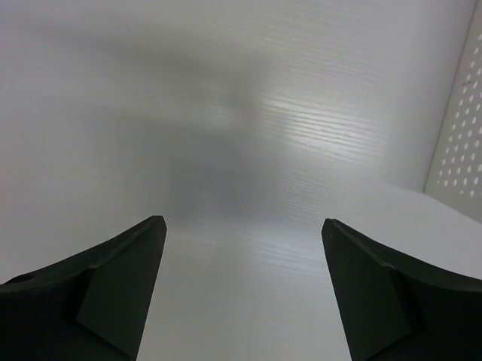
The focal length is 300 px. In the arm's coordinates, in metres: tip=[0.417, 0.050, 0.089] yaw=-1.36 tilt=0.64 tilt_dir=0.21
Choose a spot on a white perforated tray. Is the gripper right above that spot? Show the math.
White perforated tray: pixel (454, 180)
Going straight down, the gripper lands at: (242, 183)
Offset right in the image ≈ 0.158 m
Offset up in the image ≈ 0.008 m
Image right, in the arm's axes = (cos(yaw), sin(yaw)) = (cos(-1.36), sin(-1.36)) = (0.209, -0.978)
Image up, in the arm's axes = (-sin(yaw), cos(yaw)) = (0.978, 0.209)
Move = offset right × image right + offset up × image up = 0.158 × (0.209, -0.978) + 0.008 × (0.978, 0.209) = (0.041, -0.153) m
New position = tip + move = (0.417, 0.050) + (0.041, -0.153) = (0.458, -0.103) m
Length of the move = √(0.041² + (-0.153)²) = 0.158 m
Lined up (within 0.02 m)? 0.158 ≥ 0.02, so no
